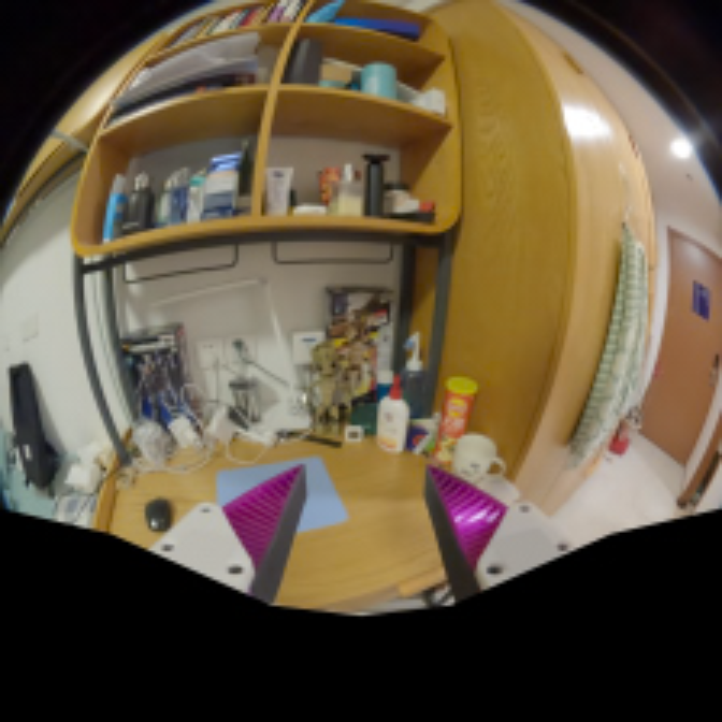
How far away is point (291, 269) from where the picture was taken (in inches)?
28.74

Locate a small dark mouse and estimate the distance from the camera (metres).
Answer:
(159, 514), 0.392 metres

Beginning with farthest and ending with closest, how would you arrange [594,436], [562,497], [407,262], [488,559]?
1. [562,497]
2. [407,262]
3. [594,436]
4. [488,559]

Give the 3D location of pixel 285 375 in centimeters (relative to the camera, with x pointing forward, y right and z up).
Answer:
(83.9, -23.3, -4.7)

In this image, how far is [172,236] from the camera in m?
0.382

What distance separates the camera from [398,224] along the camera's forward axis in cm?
50.2

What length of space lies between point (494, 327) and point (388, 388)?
376 millimetres

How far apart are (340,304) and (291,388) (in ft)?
0.879

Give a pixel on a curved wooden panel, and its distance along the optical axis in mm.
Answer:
(549, 259), 394 mm

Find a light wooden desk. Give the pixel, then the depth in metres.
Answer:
(356, 556), 0.417 metres

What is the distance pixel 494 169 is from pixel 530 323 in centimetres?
34.0

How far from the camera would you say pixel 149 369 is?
59.9 cm

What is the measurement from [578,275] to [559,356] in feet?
0.488

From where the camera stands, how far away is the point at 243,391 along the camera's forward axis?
0.709 meters

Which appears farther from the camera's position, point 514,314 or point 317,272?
point 317,272

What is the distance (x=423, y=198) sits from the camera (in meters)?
0.630

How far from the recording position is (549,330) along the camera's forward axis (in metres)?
0.423

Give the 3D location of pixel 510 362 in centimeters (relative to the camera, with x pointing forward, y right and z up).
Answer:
(52.2, 30.6, -0.5)

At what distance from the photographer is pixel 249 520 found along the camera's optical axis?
0.093m

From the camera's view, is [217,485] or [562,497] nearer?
[217,485]
